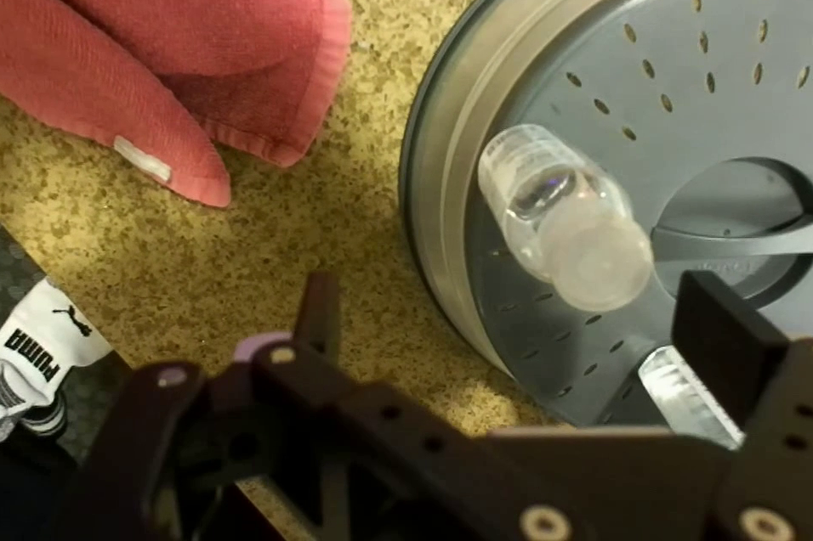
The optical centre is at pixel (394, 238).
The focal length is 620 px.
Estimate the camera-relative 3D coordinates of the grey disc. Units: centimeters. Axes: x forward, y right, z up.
(22.2, 11.8, 6.3)
